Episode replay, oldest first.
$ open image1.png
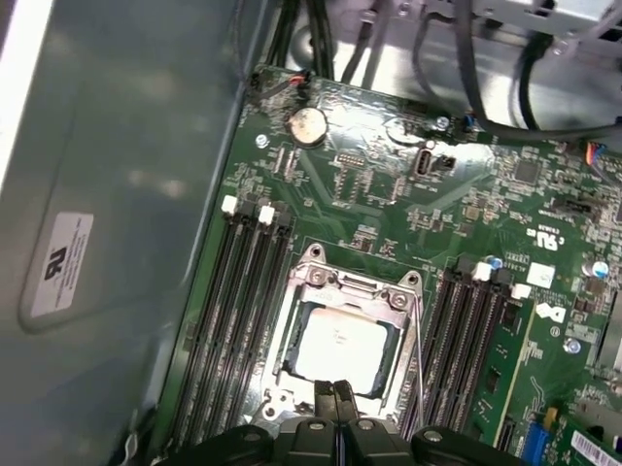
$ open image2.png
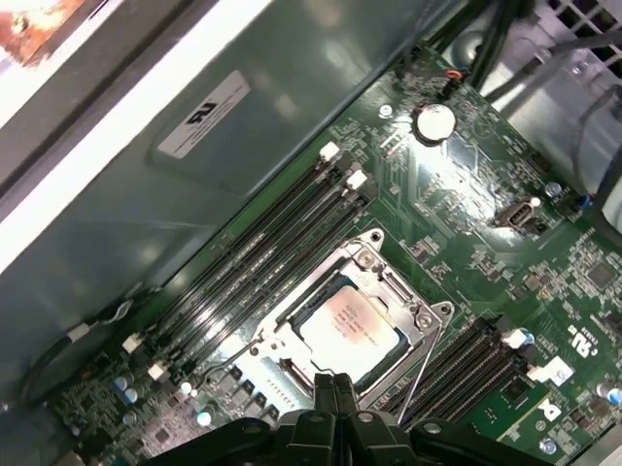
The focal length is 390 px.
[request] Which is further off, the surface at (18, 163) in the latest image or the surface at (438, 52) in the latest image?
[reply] The surface at (438, 52) in the latest image.
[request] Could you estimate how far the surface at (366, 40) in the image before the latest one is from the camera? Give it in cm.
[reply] Approx. 23.0 cm.
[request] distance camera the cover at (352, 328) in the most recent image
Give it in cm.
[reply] Approx. 20.7 cm.
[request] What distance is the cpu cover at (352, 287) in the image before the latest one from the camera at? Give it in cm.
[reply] Approx. 20.9 cm.
